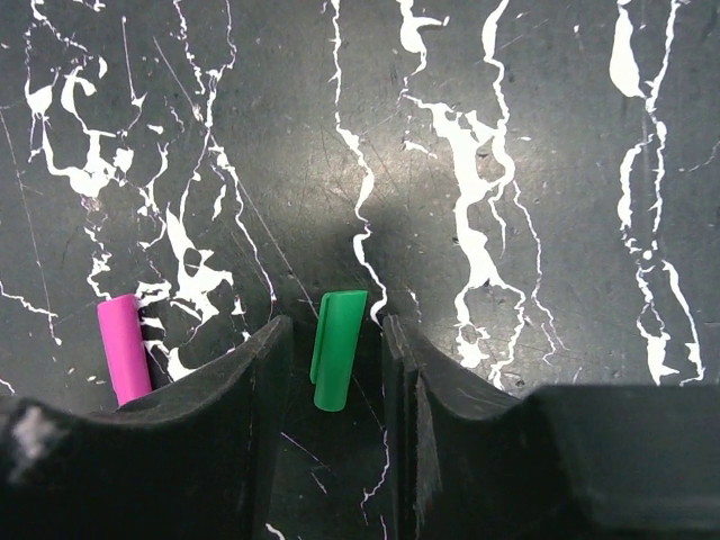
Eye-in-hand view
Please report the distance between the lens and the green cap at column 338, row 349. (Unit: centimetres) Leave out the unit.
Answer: 14.8
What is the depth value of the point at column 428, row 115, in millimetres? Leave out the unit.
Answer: 145
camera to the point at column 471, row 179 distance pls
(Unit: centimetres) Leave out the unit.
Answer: 14.7
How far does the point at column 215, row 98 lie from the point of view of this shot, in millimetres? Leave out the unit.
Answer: 146
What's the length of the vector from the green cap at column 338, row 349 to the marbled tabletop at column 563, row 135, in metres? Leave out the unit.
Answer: 0.103
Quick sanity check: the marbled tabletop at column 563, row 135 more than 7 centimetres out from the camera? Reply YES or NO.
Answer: YES
